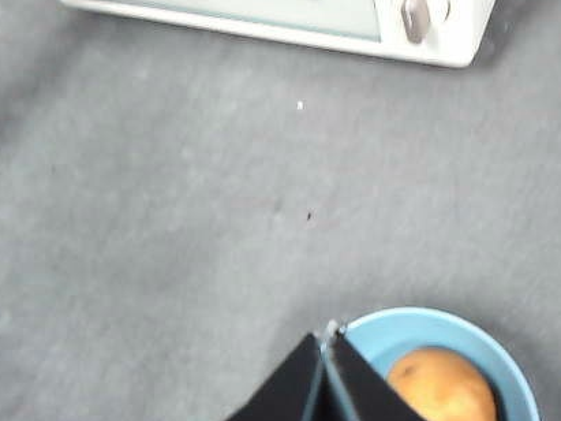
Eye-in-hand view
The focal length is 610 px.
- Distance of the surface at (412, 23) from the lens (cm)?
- Estimated at 37.8cm.
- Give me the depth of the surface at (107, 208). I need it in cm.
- Somewhere near 47.2cm.
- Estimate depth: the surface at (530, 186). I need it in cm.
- 39.1cm from the camera.
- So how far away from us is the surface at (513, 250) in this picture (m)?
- Somewhere near 0.374m.
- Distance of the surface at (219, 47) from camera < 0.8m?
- Yes.
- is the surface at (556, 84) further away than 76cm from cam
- No.
